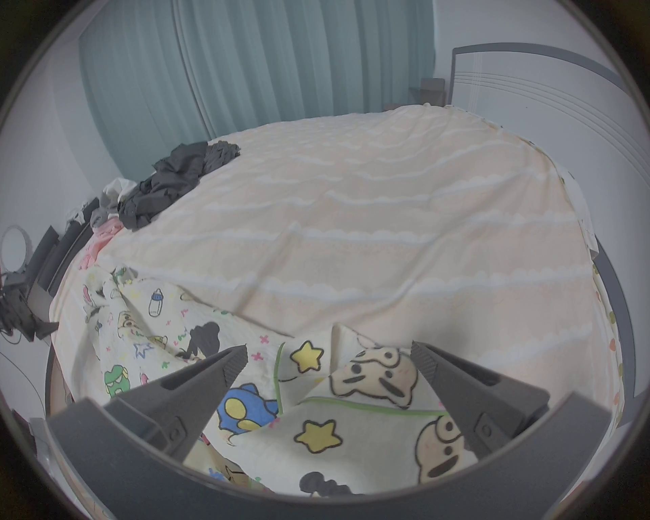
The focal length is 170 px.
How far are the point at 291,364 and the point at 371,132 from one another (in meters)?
0.544

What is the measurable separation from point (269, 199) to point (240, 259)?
13.0cm

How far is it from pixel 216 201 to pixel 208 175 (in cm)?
24.5

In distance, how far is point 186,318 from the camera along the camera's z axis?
0.140 m

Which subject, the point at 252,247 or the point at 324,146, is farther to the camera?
the point at 324,146

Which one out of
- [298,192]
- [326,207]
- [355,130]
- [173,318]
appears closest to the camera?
[173,318]

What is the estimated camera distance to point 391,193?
0.246m

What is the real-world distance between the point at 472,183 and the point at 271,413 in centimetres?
32.3

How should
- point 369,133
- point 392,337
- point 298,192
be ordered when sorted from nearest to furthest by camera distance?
point 392,337, point 298,192, point 369,133

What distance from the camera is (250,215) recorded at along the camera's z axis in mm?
263

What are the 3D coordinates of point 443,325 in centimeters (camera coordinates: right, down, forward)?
(10.2, 5.6, 12.8)

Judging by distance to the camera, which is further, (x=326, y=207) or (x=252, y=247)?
(x=326, y=207)

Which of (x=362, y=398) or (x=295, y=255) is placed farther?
(x=295, y=255)

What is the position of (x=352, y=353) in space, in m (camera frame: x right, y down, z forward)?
(0.022, 0.075, 0.130)

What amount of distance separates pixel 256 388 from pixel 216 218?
28.1 centimetres

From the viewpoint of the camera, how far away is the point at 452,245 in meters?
0.162

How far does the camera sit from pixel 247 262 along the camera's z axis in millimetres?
203

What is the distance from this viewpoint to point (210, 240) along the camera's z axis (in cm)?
23.8

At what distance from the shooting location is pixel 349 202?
9.69 inches

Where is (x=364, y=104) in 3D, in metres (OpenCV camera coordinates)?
(0.290, -1.144, 1.005)

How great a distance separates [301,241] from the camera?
0.689 ft

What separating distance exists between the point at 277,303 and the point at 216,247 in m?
0.139

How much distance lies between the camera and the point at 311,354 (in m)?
0.117
